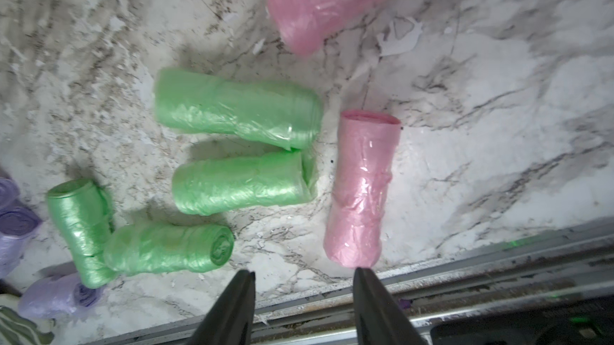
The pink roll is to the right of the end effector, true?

yes

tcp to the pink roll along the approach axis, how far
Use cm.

5.8

